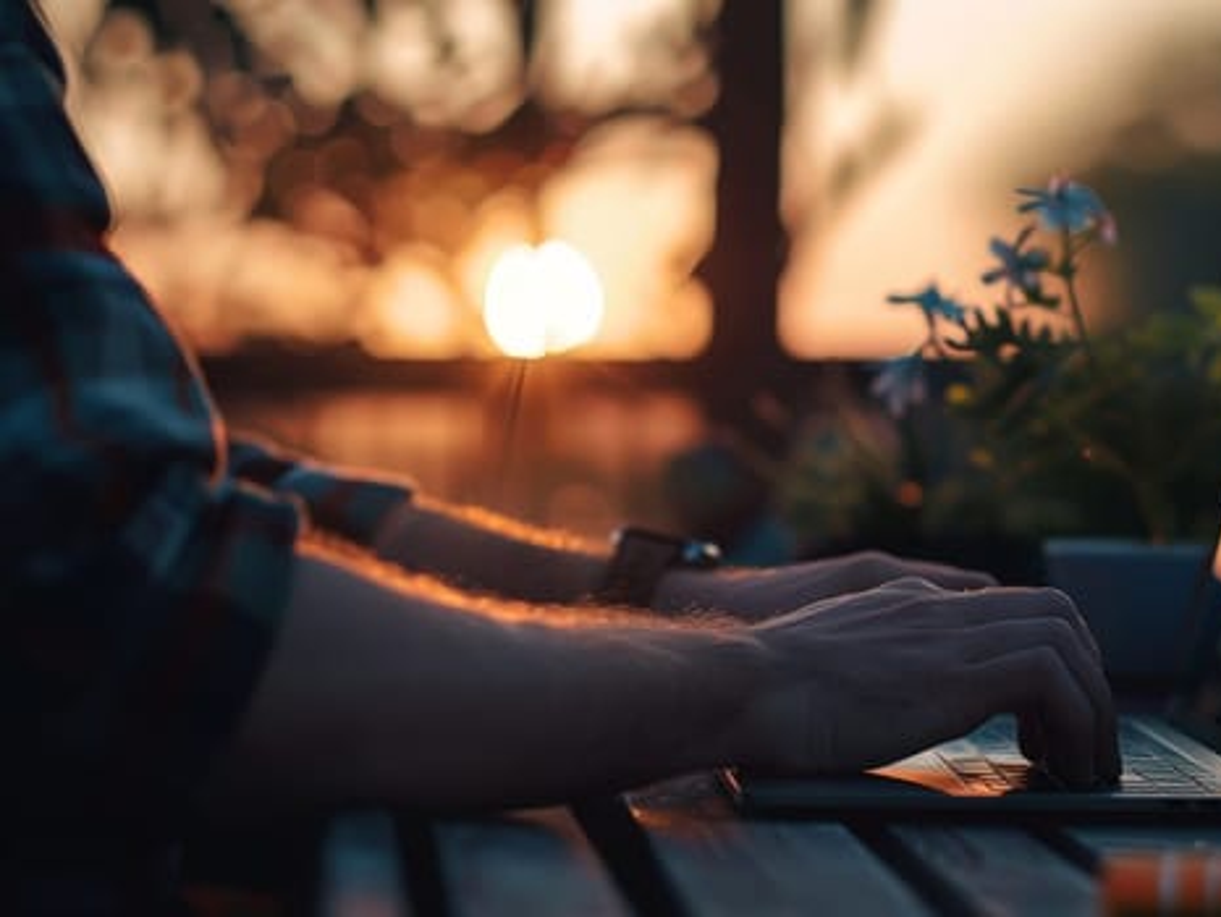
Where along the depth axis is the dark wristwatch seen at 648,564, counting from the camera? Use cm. 123.5cm
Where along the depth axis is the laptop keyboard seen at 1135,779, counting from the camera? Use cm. 97.1cm
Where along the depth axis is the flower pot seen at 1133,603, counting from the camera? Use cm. 130.0cm
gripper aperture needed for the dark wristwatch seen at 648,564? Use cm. 3.4cm
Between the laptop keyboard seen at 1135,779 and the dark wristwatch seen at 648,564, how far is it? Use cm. 32.7cm
